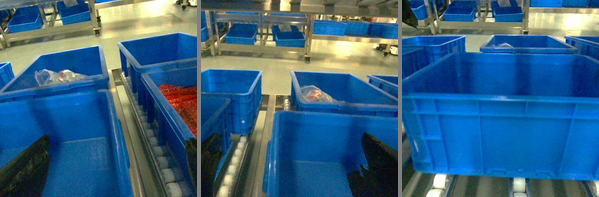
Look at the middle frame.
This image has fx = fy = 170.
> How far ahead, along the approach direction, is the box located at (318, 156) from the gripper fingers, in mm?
256 mm.
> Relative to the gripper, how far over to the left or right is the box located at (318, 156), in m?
It comes to 0.112 m to the right.
